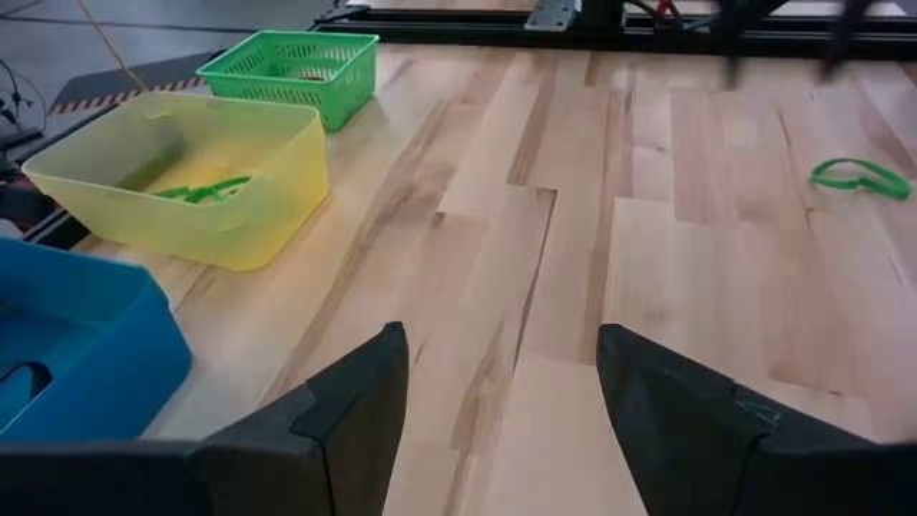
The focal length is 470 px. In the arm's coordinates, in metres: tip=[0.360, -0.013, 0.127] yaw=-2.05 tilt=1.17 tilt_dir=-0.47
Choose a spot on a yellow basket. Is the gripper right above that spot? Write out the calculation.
Yellow basket: at (176, 141)
Spot straight below the gripper: below the picture
Gap right in the picture ~ -0.276 m
Gap up in the picture ~ 0.316 m
Picture right, in the arm's axes = (cos(yaw), sin(yaw)) = (cos(-2.05), sin(-2.05)) = (-0.461, -0.887)
Picture up, in the arm's axes = (-sin(yaw), cos(yaw)) = (0.887, -0.461)
Move = gap right * picture right + gap up * picture up = -0.276 * (-0.461, -0.887) + 0.316 * (0.887, -0.461) = (0.408, 0.099) m
Goal = tip + move = (0.360, -0.013) + (0.408, 0.099) = (0.768, 0.086) m
Distance to move = sqrt(0.408**2 + 0.099**2) = 0.420 m
Lined up (within 0.02 m)? 0.420 >= 0.02, so no
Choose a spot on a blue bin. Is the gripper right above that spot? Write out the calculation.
Blue bin: at (88, 323)
Spot straight below the gripper: below the picture
Gap right in the picture ~ -0.260 m
Gap up in the picture ~ 0.125 m
Picture right, in the arm's axes = (cos(yaw), sin(yaw)) = (cos(-2.05), sin(-2.05)) = (-0.461, -0.887)
Picture up, in the arm's axes = (-sin(yaw), cos(yaw)) = (0.887, -0.461)
Move = gap right * picture right + gap up * picture up = -0.260 * (-0.461, -0.887) + 0.125 * (0.887, -0.461) = (0.231, 0.173) m
Goal = tip + move = (0.360, -0.013) + (0.231, 0.173) = (0.591, 0.160) m
Distance to move = sqrt(0.231**2 + 0.173**2) = 0.289 m
Lined up (within 0.02 m)? 0.289 >= 0.02, so no
